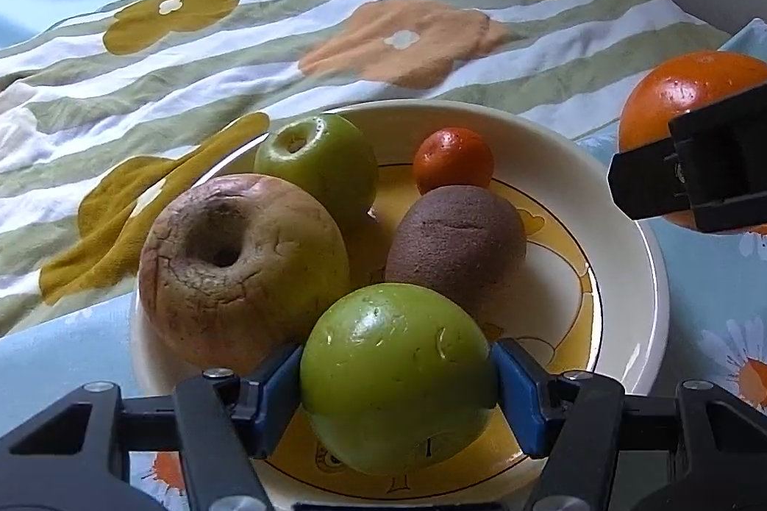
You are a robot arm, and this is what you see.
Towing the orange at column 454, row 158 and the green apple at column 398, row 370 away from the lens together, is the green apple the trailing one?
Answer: Yes
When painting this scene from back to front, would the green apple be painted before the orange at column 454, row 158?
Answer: No
